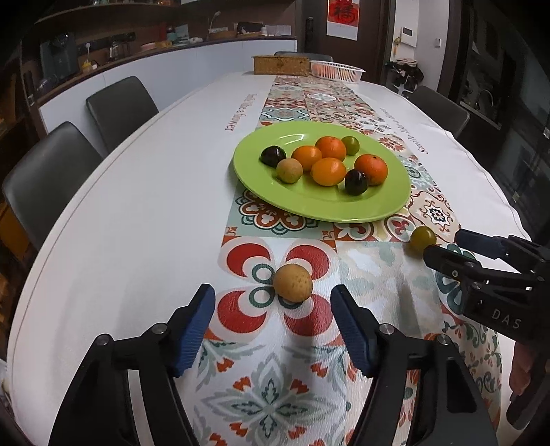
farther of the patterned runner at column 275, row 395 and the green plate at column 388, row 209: green plate
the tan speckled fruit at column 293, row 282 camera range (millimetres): 134
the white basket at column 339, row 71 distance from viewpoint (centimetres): 69
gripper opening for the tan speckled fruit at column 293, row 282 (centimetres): 3
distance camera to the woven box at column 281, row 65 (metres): 0.73
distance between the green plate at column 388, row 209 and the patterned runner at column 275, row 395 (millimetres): 182
